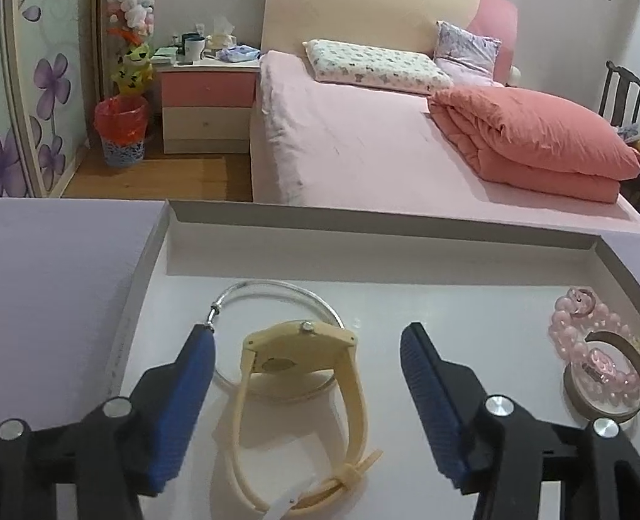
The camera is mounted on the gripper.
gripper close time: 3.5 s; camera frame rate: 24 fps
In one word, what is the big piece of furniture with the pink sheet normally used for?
Sleeping
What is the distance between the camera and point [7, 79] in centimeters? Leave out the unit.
85.7
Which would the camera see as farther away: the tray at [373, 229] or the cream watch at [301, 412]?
tray
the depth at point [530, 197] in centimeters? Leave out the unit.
105.4
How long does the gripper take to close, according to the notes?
3.5 seconds
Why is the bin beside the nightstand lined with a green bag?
The bin's liner is actually red, not green.
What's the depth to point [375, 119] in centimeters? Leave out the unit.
127.3
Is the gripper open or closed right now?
The gripper is open.
